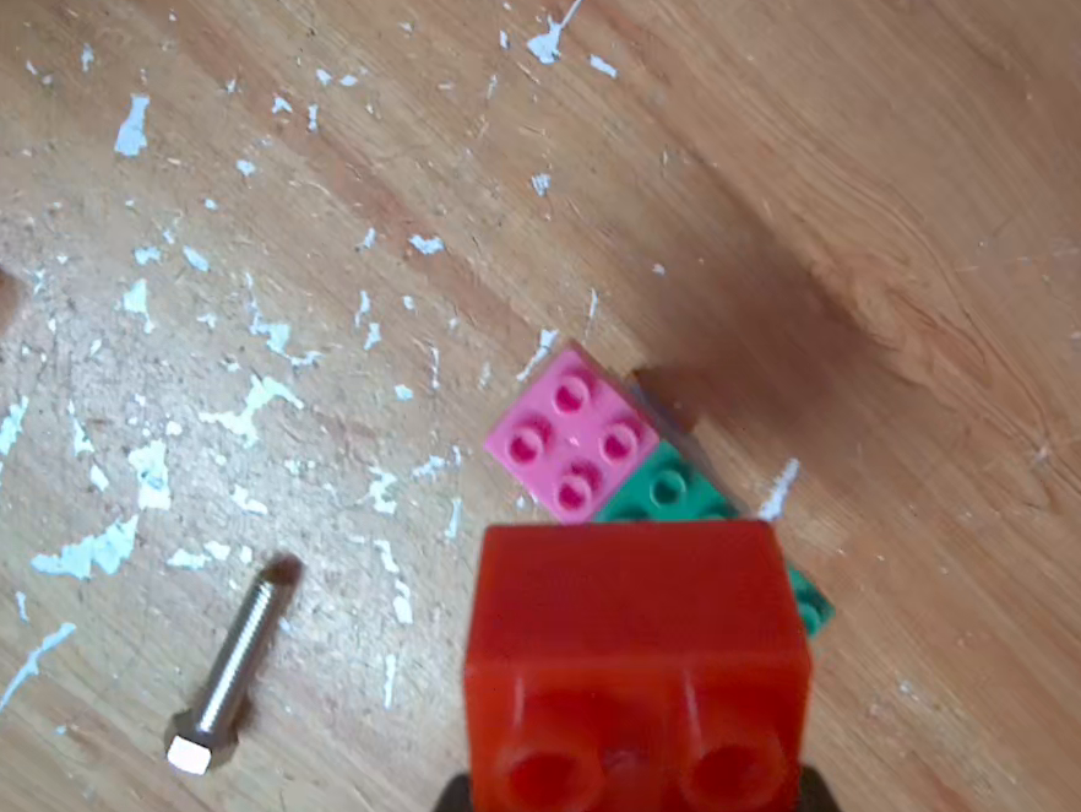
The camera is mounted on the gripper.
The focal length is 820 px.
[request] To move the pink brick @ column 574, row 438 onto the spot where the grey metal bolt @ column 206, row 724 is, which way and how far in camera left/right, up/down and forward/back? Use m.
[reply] left: 0.134m, down: 0.102m and forward: 0.084m
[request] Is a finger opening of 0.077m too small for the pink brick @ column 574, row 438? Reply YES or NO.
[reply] NO
